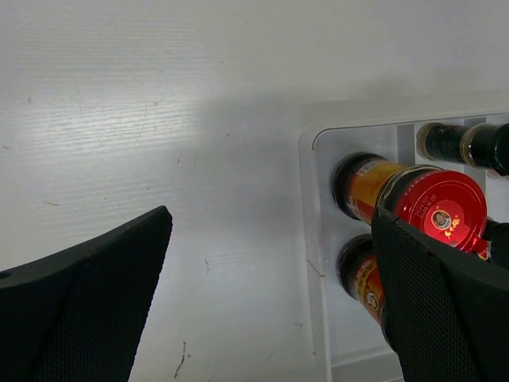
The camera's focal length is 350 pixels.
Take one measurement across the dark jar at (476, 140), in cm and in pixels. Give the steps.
Real span ≈ 3.5 cm
Edge pixels: (476, 125), (476, 166)
Span in the image = 166 - 125 = 41 px
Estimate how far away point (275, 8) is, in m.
0.316
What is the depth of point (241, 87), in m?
0.320
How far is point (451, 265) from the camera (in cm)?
8.4
